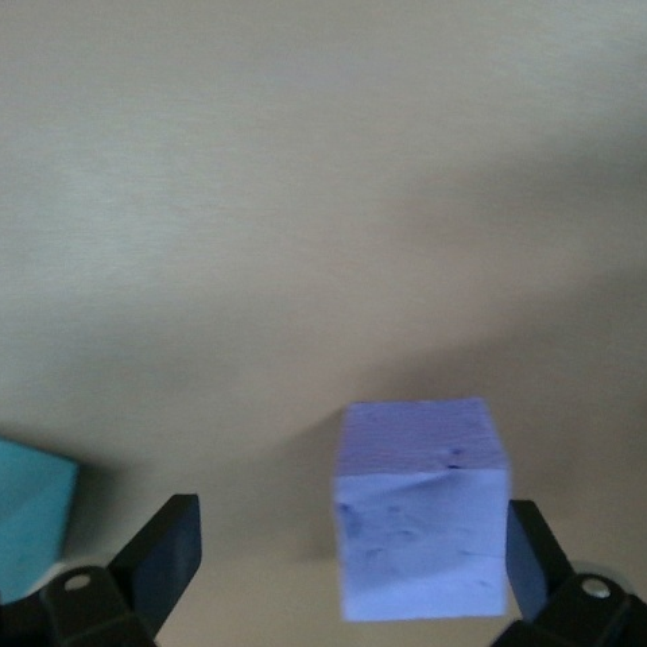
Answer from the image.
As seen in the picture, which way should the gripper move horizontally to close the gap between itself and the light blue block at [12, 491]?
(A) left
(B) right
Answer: (A)
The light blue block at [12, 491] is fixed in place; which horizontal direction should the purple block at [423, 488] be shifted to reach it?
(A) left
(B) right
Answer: (A)
